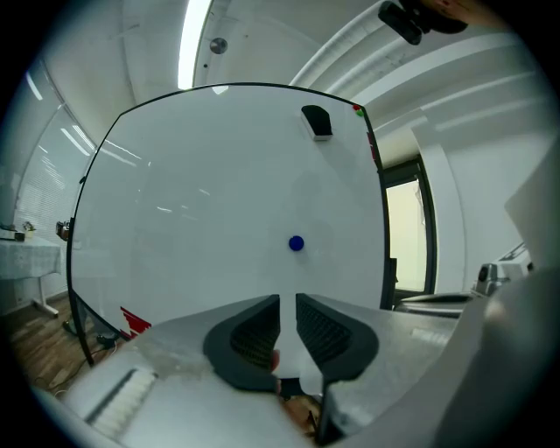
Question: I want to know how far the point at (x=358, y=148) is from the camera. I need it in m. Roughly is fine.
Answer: 0.32

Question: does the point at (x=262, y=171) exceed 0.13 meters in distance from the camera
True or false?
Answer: True

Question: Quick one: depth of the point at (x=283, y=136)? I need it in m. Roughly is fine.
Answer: 0.30

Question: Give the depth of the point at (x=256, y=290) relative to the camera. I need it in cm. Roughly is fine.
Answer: 24

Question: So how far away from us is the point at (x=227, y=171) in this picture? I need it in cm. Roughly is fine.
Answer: 27

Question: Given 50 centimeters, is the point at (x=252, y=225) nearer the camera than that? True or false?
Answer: True

